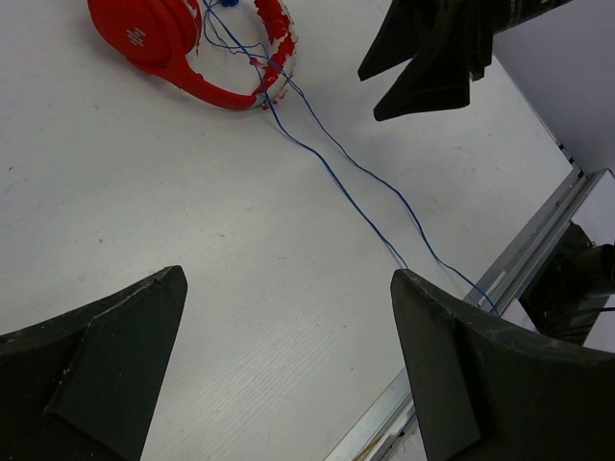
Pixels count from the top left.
> How much distance separates the camera from pixel (112, 268)?
a) 0.284 metres b) 0.136 metres c) 0.094 metres d) 0.196 metres
a) 0.284 metres
> Please tell me the depth of pixel (55, 205) as seen from the camera.
a) 0.141 metres b) 0.071 metres c) 0.280 metres d) 0.556 metres
c) 0.280 metres
> Work out how far pixel (517, 200) is from the camera's viewpoint.
a) 0.531 metres b) 0.959 metres
a) 0.531 metres
> Please report the distance between the lens and pixel (381, 372).
a) 0.355 metres b) 0.508 metres
a) 0.355 metres
> How much larger is the depth of pixel (164, 81) than that of pixel (578, 377)?
a) 0.303 metres b) 0.170 metres
a) 0.303 metres
> Does pixel (608, 234) fall at a range of less than 0.4 metres from the camera?
a) No b) Yes
a) No
